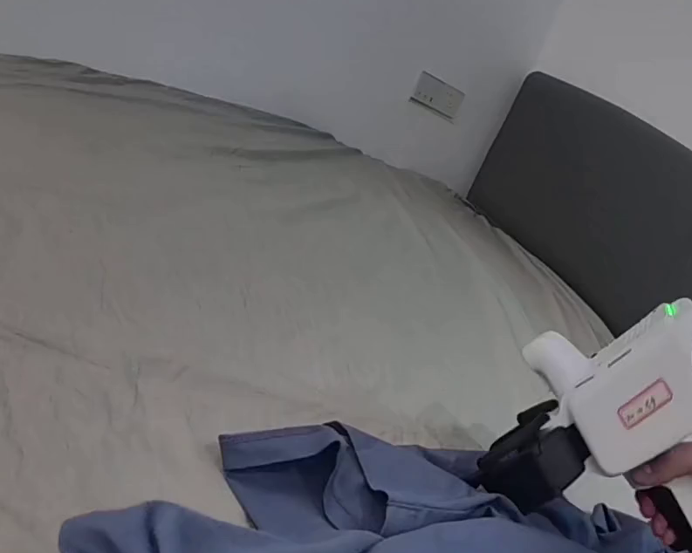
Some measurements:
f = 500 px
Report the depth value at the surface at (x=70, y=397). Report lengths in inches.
9.6 inches
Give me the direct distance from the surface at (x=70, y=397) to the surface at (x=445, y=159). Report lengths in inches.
60.5 inches
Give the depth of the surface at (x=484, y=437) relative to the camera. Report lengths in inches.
17.4 inches
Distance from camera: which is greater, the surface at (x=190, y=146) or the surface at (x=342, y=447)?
the surface at (x=190, y=146)
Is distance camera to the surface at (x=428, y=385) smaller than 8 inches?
no
